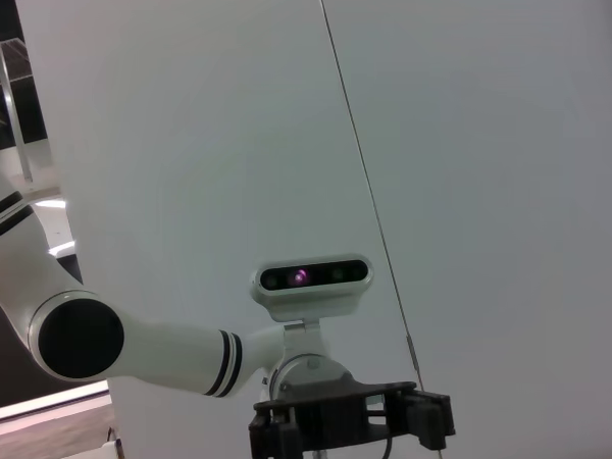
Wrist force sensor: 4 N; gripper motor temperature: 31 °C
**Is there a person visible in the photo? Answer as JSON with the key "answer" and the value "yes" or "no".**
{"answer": "no"}

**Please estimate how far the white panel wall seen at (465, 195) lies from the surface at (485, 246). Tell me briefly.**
About 68 mm apart.

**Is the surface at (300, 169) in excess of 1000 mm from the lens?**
no

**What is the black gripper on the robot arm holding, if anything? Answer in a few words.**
Nothing that can be seen

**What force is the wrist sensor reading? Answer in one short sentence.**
The wrist force sensor reads 4 N.

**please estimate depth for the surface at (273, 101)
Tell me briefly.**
The depth is 779 mm.

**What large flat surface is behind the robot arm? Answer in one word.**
Wall

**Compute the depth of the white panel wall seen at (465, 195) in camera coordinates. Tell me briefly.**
That's 774 mm.

